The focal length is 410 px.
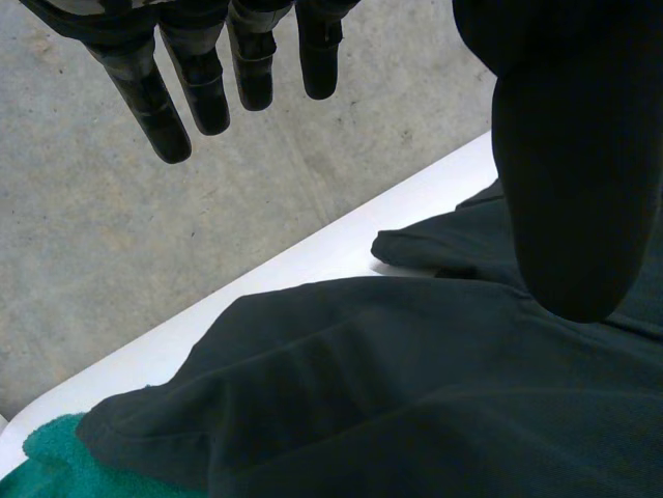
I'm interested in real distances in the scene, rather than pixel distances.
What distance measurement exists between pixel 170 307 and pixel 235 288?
0.373ft

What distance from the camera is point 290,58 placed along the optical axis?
65.3cm

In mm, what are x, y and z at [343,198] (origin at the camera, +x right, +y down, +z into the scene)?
(20, -97, 735)

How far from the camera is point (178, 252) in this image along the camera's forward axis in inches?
25.28

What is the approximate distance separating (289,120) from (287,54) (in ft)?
0.337

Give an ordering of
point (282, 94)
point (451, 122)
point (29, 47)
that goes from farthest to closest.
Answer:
point (451, 122) → point (282, 94) → point (29, 47)

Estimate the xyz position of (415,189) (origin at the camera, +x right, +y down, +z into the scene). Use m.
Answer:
(0.141, -0.107, 0.687)

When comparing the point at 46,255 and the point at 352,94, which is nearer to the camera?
the point at 46,255

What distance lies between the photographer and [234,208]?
2.175 feet

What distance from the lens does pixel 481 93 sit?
0.808 metres

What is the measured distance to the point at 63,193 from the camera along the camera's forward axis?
0.567 metres

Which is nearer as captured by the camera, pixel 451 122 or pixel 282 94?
pixel 282 94

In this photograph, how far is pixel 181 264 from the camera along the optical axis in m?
0.646

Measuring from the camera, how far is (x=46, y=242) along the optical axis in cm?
57.0

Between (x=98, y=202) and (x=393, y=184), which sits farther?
(x=393, y=184)

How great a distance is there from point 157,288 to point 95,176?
0.616 ft

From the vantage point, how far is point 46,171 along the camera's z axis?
554 mm

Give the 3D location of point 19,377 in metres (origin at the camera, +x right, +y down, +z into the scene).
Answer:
(-0.457, 0.182, 0.587)

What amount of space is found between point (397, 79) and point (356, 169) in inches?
7.05

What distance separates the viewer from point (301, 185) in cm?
70.0

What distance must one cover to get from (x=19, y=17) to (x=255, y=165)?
0.348 meters

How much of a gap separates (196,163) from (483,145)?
507mm

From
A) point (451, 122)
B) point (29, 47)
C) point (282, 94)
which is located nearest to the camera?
point (29, 47)
